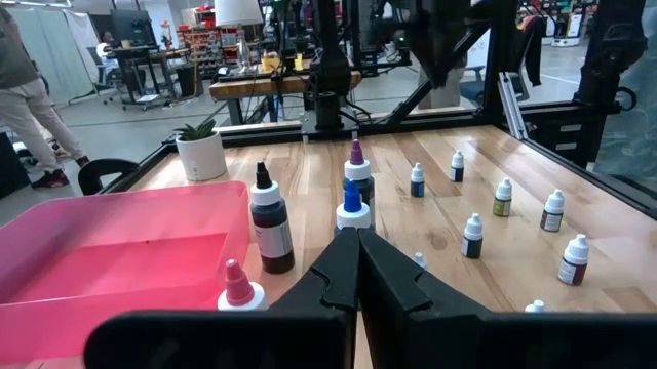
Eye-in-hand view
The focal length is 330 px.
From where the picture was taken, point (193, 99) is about 412.0cm away.
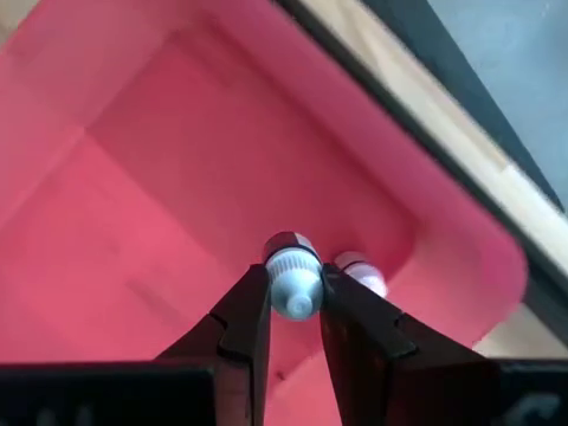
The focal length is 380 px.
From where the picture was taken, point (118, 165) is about 19.1cm away.
